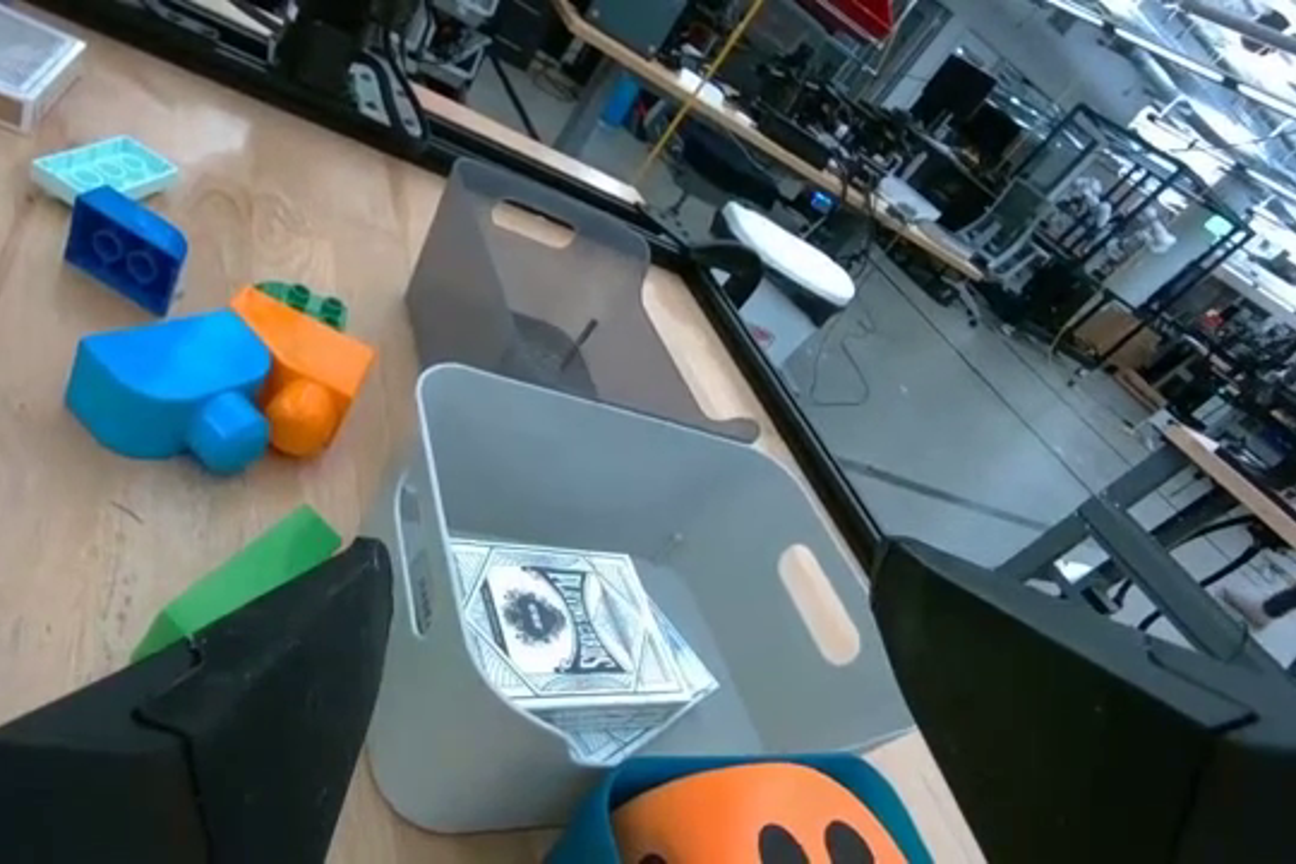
The width of the blue brick at pixel 128,248 is 49 mm.
The camera sees the blue brick at pixel 128,248 at a depth of 323 mm.
Looking through the camera, the grey bin at pixel 543,469 is about 325 mm away.
